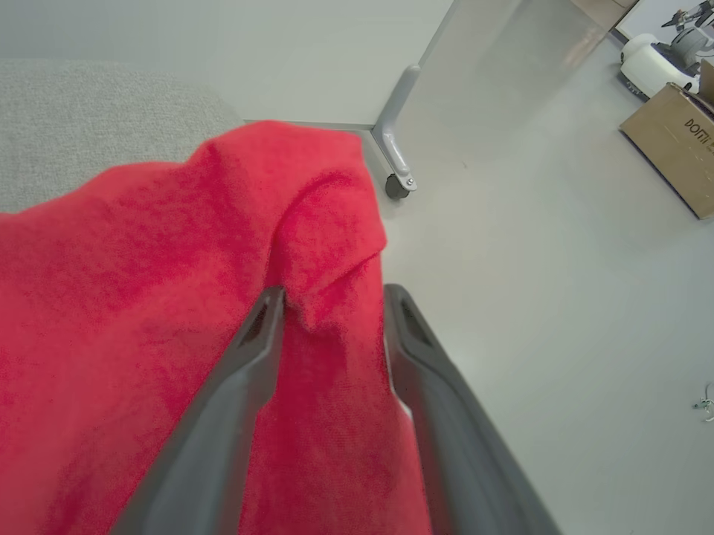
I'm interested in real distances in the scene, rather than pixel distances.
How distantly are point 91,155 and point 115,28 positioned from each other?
1.430 feet

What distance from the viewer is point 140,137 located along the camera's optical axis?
264 mm

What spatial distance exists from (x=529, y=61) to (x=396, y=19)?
1.499 meters

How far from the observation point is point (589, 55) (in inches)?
93.82

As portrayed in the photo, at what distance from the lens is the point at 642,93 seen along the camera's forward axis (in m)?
2.248

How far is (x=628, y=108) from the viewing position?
6.845 ft

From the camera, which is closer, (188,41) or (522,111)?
(188,41)

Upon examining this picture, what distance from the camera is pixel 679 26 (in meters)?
2.368

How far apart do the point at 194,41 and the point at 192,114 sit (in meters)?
0.385

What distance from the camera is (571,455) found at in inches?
24.51

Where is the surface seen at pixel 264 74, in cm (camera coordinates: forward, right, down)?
(69.2, -18.0, -37.6)

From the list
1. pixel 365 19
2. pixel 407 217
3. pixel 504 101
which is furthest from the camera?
pixel 504 101

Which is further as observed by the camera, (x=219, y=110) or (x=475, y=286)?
(x=475, y=286)

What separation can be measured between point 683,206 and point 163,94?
2038 mm

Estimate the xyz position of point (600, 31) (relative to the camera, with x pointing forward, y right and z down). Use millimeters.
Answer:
(2856, 1829, -1778)

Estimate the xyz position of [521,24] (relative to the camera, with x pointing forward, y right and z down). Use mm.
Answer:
(2218, 968, -1437)

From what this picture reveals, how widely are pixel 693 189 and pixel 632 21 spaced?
7.313ft

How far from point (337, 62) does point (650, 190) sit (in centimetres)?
148.6

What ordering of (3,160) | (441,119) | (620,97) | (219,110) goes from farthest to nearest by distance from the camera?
(620,97), (441,119), (219,110), (3,160)

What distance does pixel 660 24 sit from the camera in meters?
2.760

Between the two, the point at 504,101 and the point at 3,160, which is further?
the point at 504,101

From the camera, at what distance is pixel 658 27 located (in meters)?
2.742

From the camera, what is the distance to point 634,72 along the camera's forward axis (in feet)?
7.429
